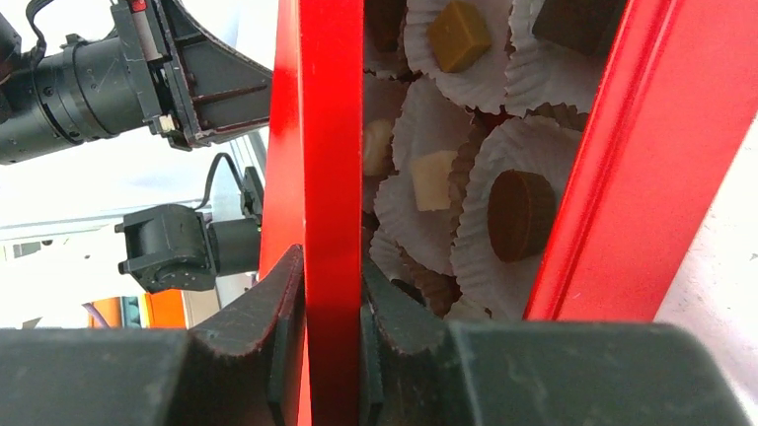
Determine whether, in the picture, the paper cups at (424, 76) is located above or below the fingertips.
above

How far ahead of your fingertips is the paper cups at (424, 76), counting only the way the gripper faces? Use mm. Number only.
120

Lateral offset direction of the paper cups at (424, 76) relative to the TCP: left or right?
right

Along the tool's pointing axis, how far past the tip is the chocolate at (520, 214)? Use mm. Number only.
33

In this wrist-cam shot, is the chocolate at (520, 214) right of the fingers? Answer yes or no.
yes

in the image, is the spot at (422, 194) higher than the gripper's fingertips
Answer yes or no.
yes

